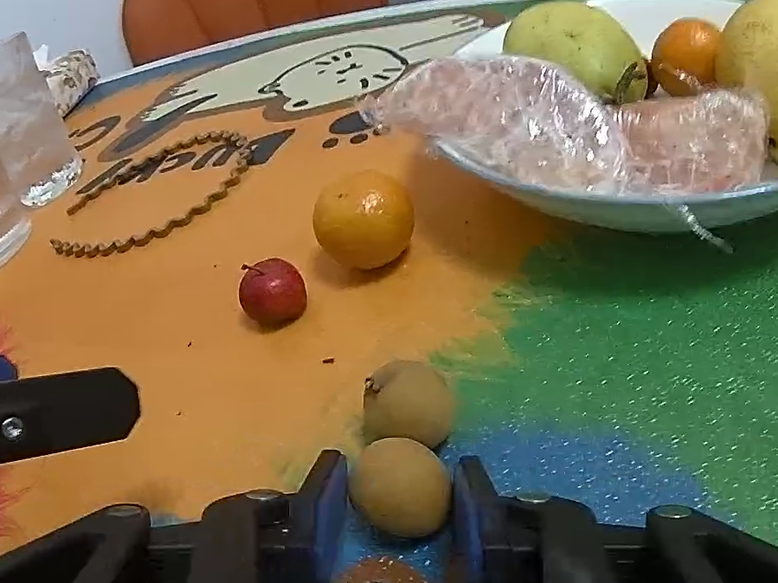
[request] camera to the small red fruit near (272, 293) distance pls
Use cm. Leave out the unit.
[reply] 24.1
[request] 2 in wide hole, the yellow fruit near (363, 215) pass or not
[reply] Yes
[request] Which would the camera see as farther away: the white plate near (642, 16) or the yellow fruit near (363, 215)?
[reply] white plate
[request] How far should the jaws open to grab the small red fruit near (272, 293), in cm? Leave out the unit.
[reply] 2.6
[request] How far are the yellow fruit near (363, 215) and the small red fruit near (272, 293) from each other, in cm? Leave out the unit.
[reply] 4.5
